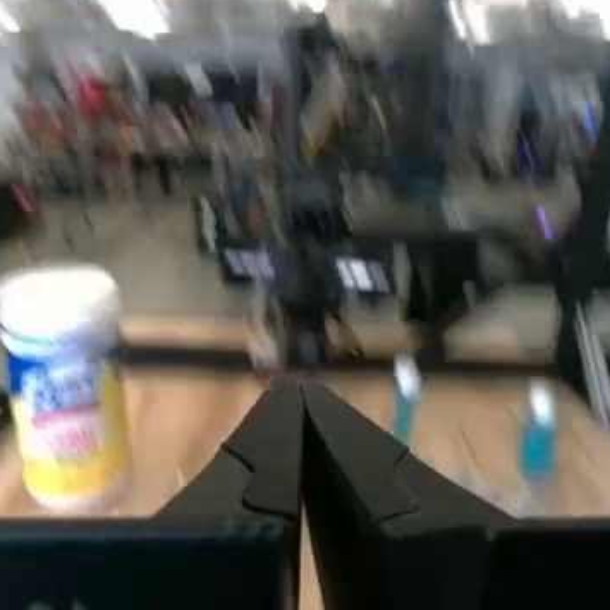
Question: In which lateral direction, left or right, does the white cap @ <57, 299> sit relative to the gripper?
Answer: left

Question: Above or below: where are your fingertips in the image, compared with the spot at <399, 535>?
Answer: above

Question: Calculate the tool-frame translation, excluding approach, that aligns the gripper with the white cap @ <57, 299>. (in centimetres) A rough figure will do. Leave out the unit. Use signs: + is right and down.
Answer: [-17, 9]

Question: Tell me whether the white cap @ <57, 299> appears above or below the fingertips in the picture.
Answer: above

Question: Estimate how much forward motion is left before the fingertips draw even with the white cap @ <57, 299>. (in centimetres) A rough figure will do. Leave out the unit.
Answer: 33

